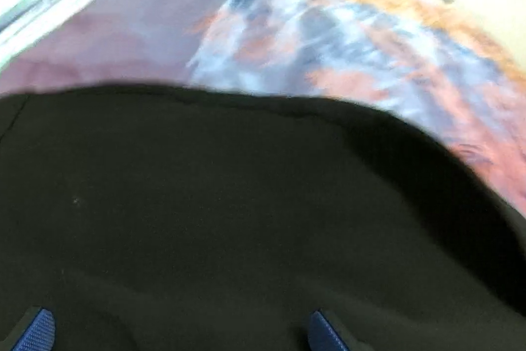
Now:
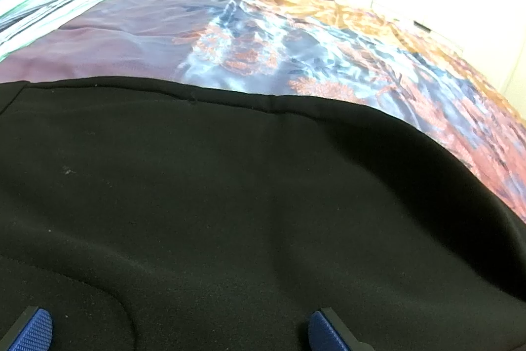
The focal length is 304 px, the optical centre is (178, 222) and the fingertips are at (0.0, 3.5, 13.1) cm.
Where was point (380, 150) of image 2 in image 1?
[397, 157]
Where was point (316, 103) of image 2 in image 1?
[329, 105]
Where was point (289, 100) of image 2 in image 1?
[301, 103]
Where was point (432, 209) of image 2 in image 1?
[447, 221]
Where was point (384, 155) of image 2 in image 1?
[401, 162]
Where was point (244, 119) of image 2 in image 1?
[254, 123]
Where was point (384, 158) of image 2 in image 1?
[401, 165]
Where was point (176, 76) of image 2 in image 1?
[185, 76]
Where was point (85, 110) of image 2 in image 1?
[91, 123]
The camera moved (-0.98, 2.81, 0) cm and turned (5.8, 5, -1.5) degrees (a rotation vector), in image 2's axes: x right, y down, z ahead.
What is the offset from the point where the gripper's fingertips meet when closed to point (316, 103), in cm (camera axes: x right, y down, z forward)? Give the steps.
Match in image 1: (329, 105)
Lens distortion: noticeable, but triangulation still works here
Corrected for the turn = (329, 105) rotated by (-5.8, -5, 1.5) degrees = (295, 146)
Parallax in y = 146 - 103 = 43 px
Pixels from centre = 146 - 222 = -76 px
Depth = (focal length * move down - pixels from centre * move ahead) / parallax = (304 * 2.81 - (-76) * 0) / 43 = (854.24 - 0) / 43 = 854.24 / 43 = 19.9 cm
Right of the camera ≈ 10.4 cm
Down from the camera ≈ -8.9 cm
From the fingertips = (right, down, depth) - fingertips = (10.4, -8.9, 19.9) - (0.0, 3.5, 13.1) = (10.4, -12.4, 6.8) cm
Between the fingers? no
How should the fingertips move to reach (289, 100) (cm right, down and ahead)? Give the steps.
Match in image 1: (301, 103)
Lens distortion: noticeable, but triangulation still works here
Corrected for the turn = (301, 103) rotated by (-5.8, -5, 1.5) degrees = (270, 143)
Parallax in y = 143 - 100 = 43 px
Pixels from centre = 143 - 222 = -79 px
Depth = (focal length * move down - pixels from centre * move ahead) / parallax = (304 * 2.81 - (-79) * 0) / 43 = (854.24 - 0) / 43 = 854.24 / 43 = 19.9 cm
Right of the camera ≈ 8.1 cm
Down from the camera ≈ -8.9 cm
From the fingertips = (right, down, depth) - fingertips = (8.1, -8.9, 19.9) - (0.0, 3.5, 13.1) = (8.1, -12.4, 6.8) cm
Between the fingers? no
